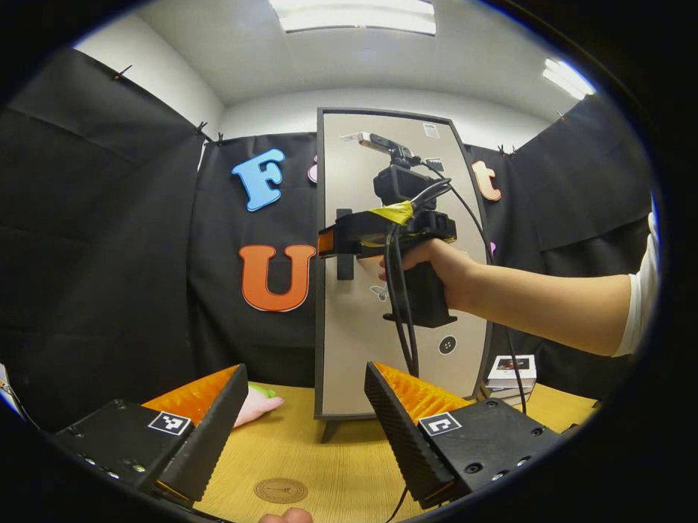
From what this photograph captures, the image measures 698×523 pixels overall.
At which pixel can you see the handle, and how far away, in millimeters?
(345,268), 418 millimeters

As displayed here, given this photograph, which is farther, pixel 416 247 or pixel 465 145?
pixel 465 145

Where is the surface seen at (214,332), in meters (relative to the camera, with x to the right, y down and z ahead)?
(-0.547, 0.340, 0.833)

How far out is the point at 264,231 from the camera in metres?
0.93

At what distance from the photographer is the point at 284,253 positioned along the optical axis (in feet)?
2.98

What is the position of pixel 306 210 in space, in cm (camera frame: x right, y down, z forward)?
(-17.5, -24.2, 96.9)

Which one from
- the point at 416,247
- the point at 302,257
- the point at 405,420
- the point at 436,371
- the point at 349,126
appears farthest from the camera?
the point at 302,257

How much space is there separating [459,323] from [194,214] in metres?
1.08

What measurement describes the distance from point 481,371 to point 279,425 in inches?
20.95

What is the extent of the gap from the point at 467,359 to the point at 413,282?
0.32m

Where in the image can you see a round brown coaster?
(280, 489)

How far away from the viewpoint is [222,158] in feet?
3.27

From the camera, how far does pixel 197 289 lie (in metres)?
0.82

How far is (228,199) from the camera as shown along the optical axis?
954mm

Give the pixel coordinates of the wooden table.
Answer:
(346, 453)

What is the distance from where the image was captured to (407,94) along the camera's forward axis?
5.466 ft

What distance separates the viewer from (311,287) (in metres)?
0.87

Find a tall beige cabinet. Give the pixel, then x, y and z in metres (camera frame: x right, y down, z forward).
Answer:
(360, 341), at (0.024, 0.167, 0.420)

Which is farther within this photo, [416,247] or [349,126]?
[349,126]

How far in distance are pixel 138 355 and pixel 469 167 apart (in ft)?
4.02

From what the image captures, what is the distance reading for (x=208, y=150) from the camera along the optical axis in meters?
0.98
